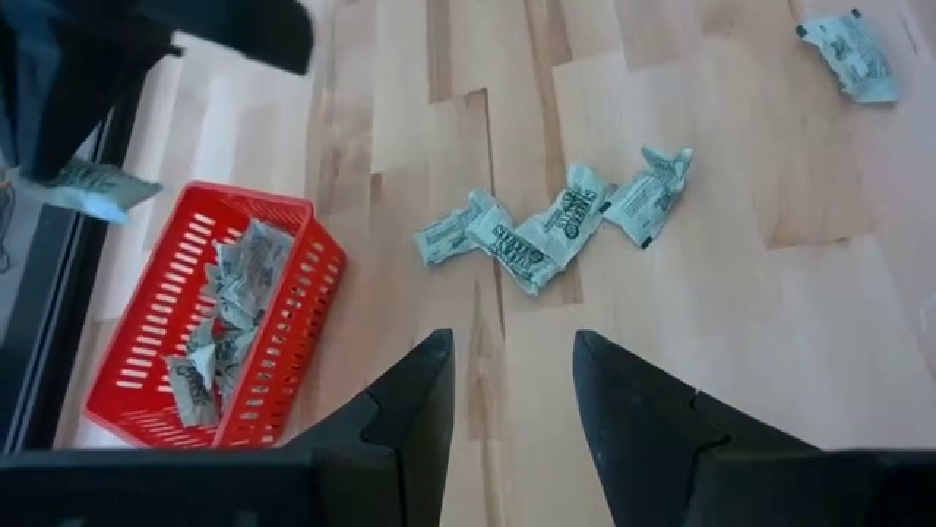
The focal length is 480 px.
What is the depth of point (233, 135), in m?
0.39
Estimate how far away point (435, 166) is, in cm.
30.6
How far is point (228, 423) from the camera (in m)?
0.23
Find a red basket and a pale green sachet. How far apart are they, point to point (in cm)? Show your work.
Red basket: at (132, 403), depth ≈ 28.5 cm
Pale green sachet: at (638, 205), depth ≈ 24.0 cm
Offset in the image plane ≈ 31.3 cm
Depth offset = 28.5 − 24.0 = 4.5 cm
Straight-line distance = √(offset in the image plane² + depth offset²) = √(31.3² + 4.5²) = 31.6 cm
